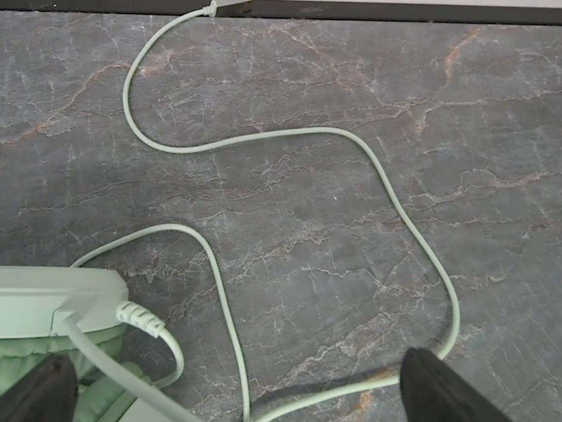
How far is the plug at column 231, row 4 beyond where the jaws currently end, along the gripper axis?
30.9 cm.
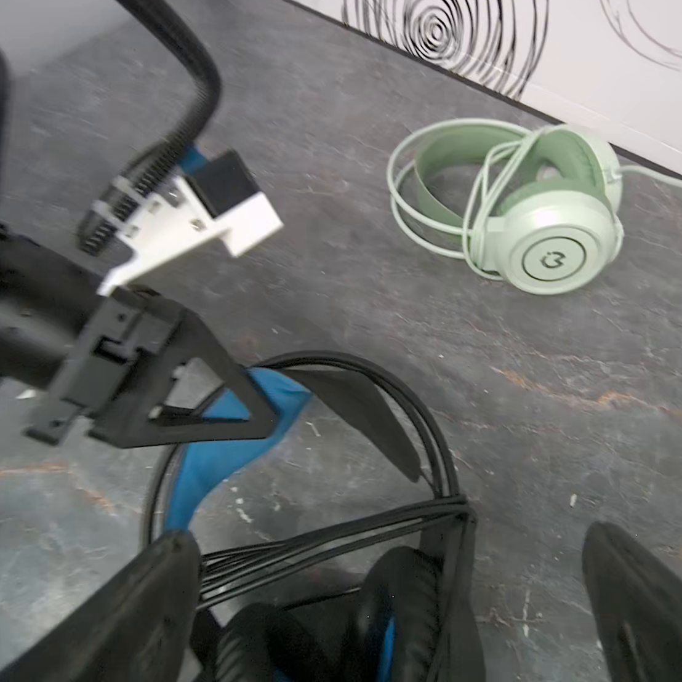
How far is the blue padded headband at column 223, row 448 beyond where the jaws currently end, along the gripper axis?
11.8 cm.
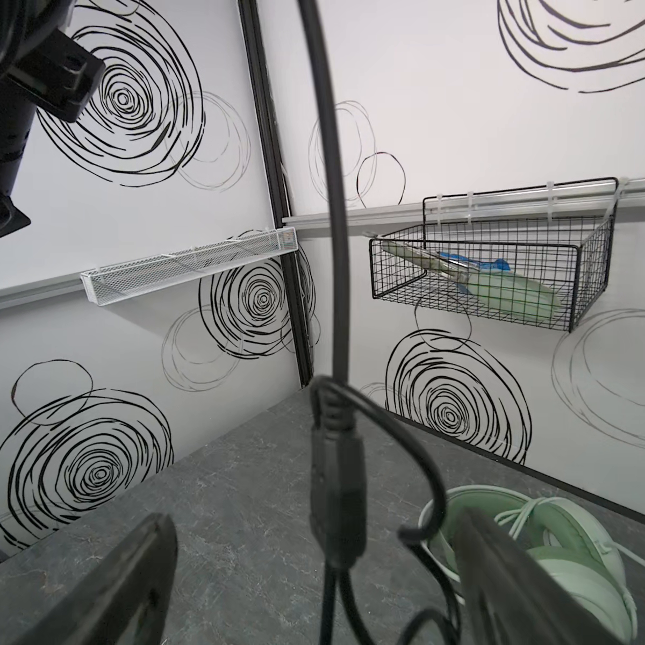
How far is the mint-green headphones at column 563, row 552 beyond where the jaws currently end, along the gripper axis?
16.5 cm.
